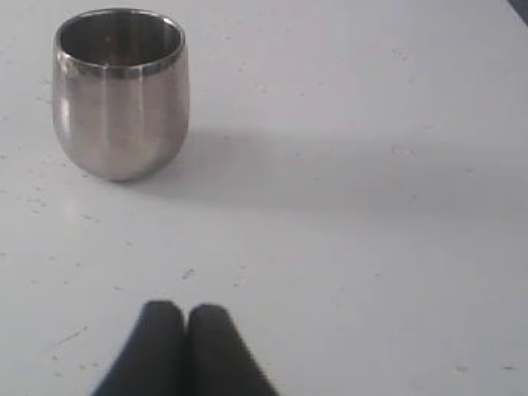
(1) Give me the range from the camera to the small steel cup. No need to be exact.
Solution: Approximately 373 mm.
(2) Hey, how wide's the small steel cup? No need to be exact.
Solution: Approximately 69 mm.
